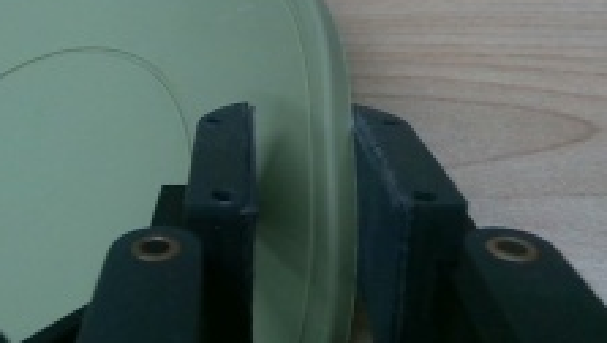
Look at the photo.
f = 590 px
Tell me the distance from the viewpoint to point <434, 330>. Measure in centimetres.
In camera coordinates, point <434, 330> has a depth of 8.0 centimetres.

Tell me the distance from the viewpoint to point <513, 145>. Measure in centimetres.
In camera coordinates, point <513, 145> has a depth of 12.5 centimetres.

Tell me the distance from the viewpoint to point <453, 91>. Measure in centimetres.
In camera coordinates, point <453, 91> has a depth of 13.2 centimetres.

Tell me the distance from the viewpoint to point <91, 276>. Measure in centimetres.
In camera coordinates, point <91, 276> has a depth of 10.9 centimetres.

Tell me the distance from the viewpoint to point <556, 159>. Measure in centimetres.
In camera coordinates, point <556, 159> has a depth of 12.3 centimetres.

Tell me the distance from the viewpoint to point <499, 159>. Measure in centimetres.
In camera coordinates, point <499, 159> has a depth of 12.5 centimetres.

